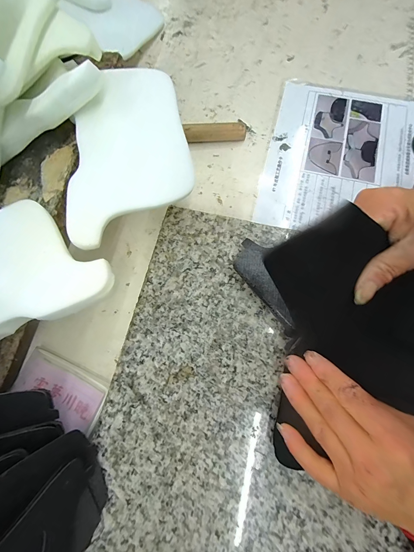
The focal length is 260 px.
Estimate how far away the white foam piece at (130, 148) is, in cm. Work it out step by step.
Edge pixels: (103, 71), (103, 232)
Real size ≈ 16.1 cm
Size in the image = 232 - 71 = 161 px
Distance from the camera = focal length × real size / size in the image = 260 × 16.1 / 161 = 26.0 cm
